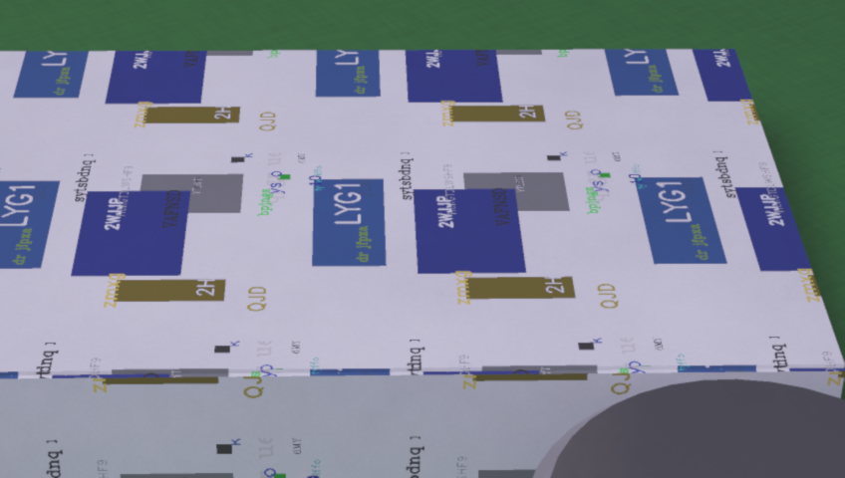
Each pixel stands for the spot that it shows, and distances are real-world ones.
* **the point at (x=788, y=418) distance from the point at (x=324, y=394):** 0.09 metres
* **the point at (x=293, y=346) distance from the point at (x=189, y=99):** 0.10 metres
* **the point at (x=742, y=66) distance from the point at (x=597, y=276):** 0.17 metres
* **the point at (x=463, y=333) depth:** 0.41 metres
